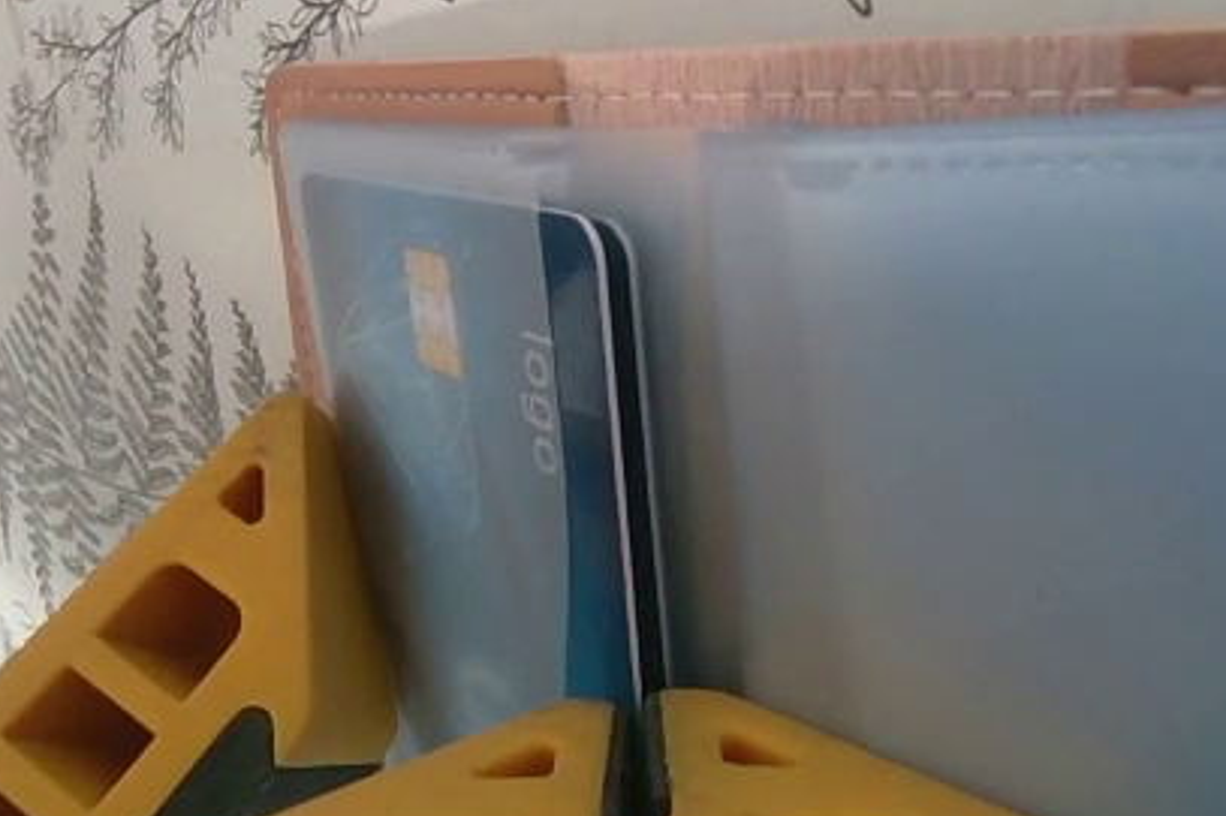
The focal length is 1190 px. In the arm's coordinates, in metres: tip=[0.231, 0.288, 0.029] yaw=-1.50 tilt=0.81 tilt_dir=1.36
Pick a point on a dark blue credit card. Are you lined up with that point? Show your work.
Dark blue credit card: pixel (622, 510)
Where the gripper would land if lowered straight down: (762, 679)
Error right in the picture ≈ -0.003 m
Error up in the picture ≈ 0.019 m
Picture right, in the arm's axes = (cos(yaw), sin(yaw)) = (cos(-1.50), sin(-1.50)) = (0.071, -0.997)
Picture up, in the arm's axes = (-sin(yaw), cos(yaw)) = (0.997, 0.071)
Move = error right × picture right + error up × picture up = -0.003 × (0.071, -0.997) + 0.019 × (0.997, 0.071) = (0.019, 0.004) m
Target = tip + move = (0.231, 0.288) + (0.019, 0.004) = (0.250, 0.292) m
Length of the move = √(0.019² + 0.004²) = 0.019 m
Lined up (within 0.02 m)? 0.019 < 0.02, so yes
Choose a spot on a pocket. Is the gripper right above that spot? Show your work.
Pocket: pixel (1110, 510)
Where the gripper would land if lowered straight down: (762, 679)
Error right in the picture ≈ 0.033 m
Error up in the picture ≈ 0.029 m
Picture right, in the arm's axes = (cos(yaw), sin(yaw)) = (cos(-1.50), sin(-1.50)) = (0.071, -0.997)
Picture up, in the arm's axes = (-sin(yaw), cos(yaw)) = (0.997, 0.071)
Move = error right × picture right + error up × picture up = 0.033 × (0.071, -0.997) + 0.029 × (0.997, 0.071) = (0.031, -0.031) m
Target = tip + move = (0.231, 0.288) + (0.031, -0.031) = (0.262, 0.257) m
Length of the move = √(0.031² + (-0.031)²) = 0.044 m
Lined up (within 0.02 m)? 0.044 ≥ 0.02, so no
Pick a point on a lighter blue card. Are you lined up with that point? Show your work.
Lighter blue card: pixel (453, 450)
Where the gripper would land if lowered straight down: (762, 679)
Error right in the picture ≈ -0.026 m
Error up in the picture ≈ 0.018 m
Picture right, in the arm's axes = (cos(yaw), sin(yaw)) = (cos(-1.50), sin(-1.50)) = (0.071, -0.997)
Picture up, in the arm's axes = (-sin(yaw), cos(yaw)) = (0.997, 0.071)
Move = error right × picture right + error up × picture up = -0.026 × (0.071, -0.997) + 0.018 × (0.997, 0.071) = (0.016, 0.027) m
Target = tip + move = (0.231, 0.288) + (0.016, 0.027) = (0.247, 0.315) m
Length of the move = √(0.016² + 0.027²) = 0.031 m
Lined up (within 0.02 m)? 0.031 ≥ 0.02, so no
